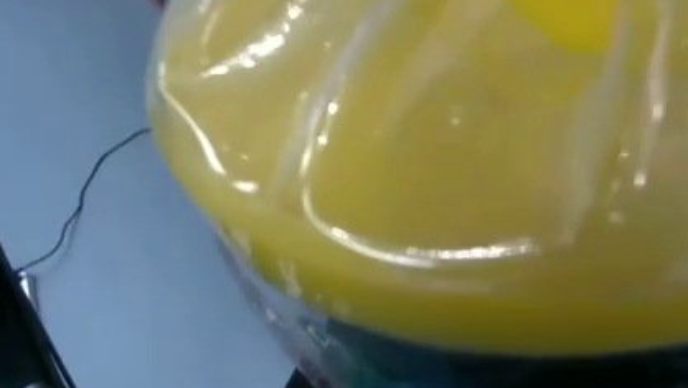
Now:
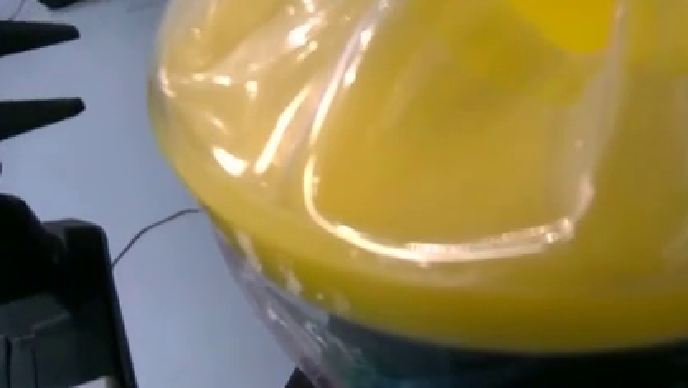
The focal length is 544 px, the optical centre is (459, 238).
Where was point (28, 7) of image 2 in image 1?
out of view
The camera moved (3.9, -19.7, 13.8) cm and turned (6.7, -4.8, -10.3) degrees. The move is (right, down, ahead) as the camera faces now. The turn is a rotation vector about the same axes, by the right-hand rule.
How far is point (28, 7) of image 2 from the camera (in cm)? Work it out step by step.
In image 1: out of view, so can't triangulate
Estimated depth ≈ 185.6 cm
